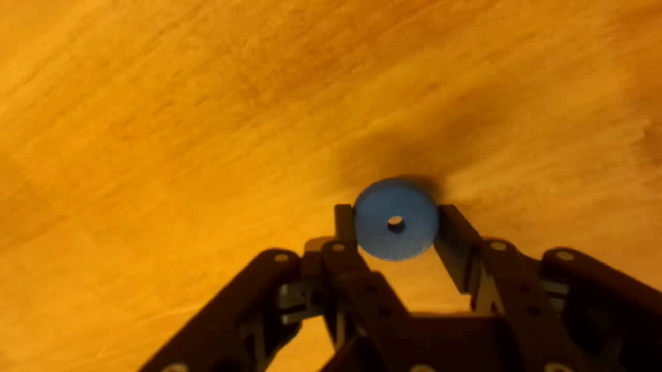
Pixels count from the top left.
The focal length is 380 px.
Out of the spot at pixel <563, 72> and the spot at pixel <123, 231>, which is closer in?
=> The spot at pixel <563, 72>.
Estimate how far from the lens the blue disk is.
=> 16.1 cm.
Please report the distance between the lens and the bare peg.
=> I can't see the bare peg here.
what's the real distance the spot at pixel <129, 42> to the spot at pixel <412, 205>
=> 14.5 cm.
